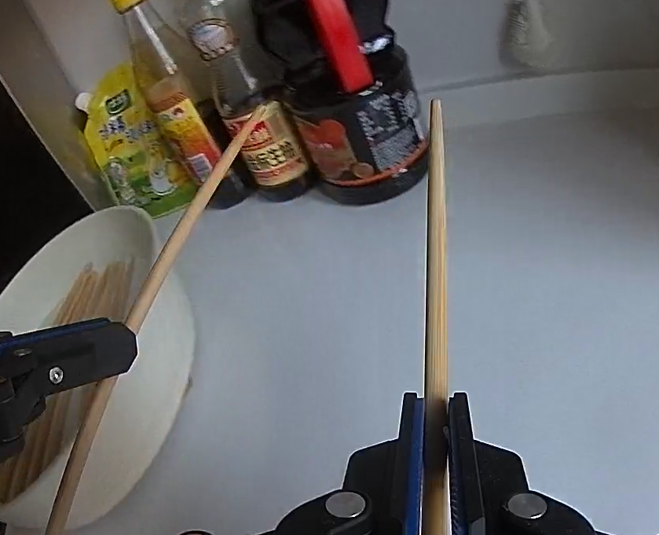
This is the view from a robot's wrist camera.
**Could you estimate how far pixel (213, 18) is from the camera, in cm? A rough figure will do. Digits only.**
33

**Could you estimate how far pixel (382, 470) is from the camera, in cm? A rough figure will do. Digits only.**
9

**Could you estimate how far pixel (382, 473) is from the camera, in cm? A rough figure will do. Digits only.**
9

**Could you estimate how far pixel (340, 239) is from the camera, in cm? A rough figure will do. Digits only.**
38

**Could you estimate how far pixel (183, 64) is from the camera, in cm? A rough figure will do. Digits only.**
39

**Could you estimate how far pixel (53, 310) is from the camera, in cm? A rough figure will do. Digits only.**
46

